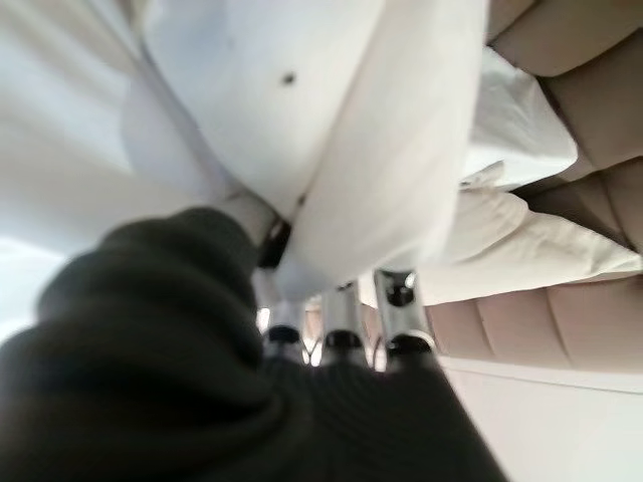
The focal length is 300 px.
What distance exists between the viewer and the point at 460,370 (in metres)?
1.036

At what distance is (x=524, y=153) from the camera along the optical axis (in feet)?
1.435

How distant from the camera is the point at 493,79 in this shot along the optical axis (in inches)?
16.34

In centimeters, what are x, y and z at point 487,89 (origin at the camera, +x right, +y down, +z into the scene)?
(26.4, -21.2, 40.8)

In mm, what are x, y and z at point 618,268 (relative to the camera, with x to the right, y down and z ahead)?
(586, 43, 530)

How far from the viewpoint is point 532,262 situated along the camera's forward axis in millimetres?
567

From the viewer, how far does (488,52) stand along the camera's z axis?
412mm

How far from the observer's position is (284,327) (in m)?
0.105

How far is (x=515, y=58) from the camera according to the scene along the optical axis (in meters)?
0.427

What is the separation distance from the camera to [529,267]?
0.572 meters

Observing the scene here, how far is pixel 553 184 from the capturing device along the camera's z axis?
1.807ft

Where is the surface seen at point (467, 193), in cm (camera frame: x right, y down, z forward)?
(30.4, -9.0, 52.6)
